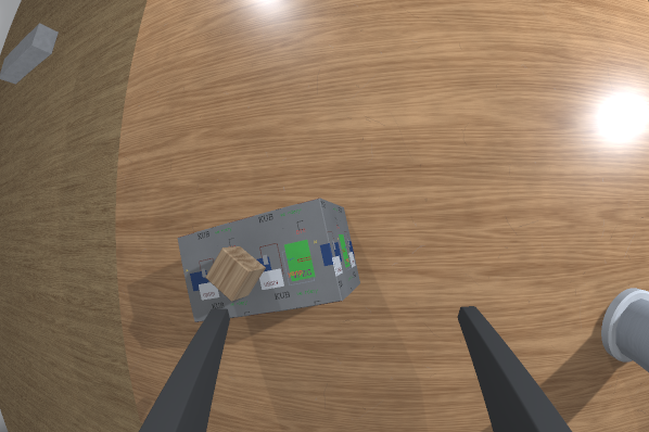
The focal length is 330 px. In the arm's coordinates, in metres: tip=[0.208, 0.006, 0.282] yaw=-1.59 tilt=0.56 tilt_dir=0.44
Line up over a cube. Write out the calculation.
Cube: pixel (234, 272)
Going straight down, the gripper lands at: (387, 264)
Gap right in the image ~ -0.110 m
Gap up in the image ~ 0.002 m
Image right, in the arm's axes = (cos(yaw), sin(yaw)) = (cos(-1.59), sin(-1.59)) = (-0.019, -1.000)
Image up, in the arm's axes = (-sin(yaw), cos(yaw)) = (1.000, -0.019)
Move = gap right * image right + gap up * image up = -0.110 * (-0.019, -1.000) + 0.002 * (1.000, -0.019) = (0.004, 0.110) m
Goal = tip + move = (0.208, 0.006) + (0.004, 0.110) = (0.212, 0.116) m
Length of the move = sqrt(0.004**2 + 0.110**2) = 0.110 m
Lined up already (within 0.02 m)? 0.110 >= 0.02, so no
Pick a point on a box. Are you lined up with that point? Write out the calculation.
Box: pixel (288, 253)
Going straight down, the gripper lands at: (387, 264)
Gap right in the image ~ -0.076 m
Gap up in the image ~ 0.017 m
Image right, in the arm's axes = (cos(yaw), sin(yaw)) = (cos(-1.59), sin(-1.59)) = (-0.019, -1.000)
Image up, in the arm's axes = (-sin(yaw), cos(yaw)) = (1.000, -0.019)
Move = gap right * image right + gap up * image up = -0.076 * (-0.019, -1.000) + 0.017 * (1.000, -0.019) = (0.018, 0.076) m
Goal = tip + move = (0.208, 0.006) + (0.018, 0.076) = (0.226, 0.082) m
Length of the move = sqrt(0.018**2 + 0.076**2) = 0.078 m
Lined up (within 0.02 m)? 0.078 >= 0.02, so no
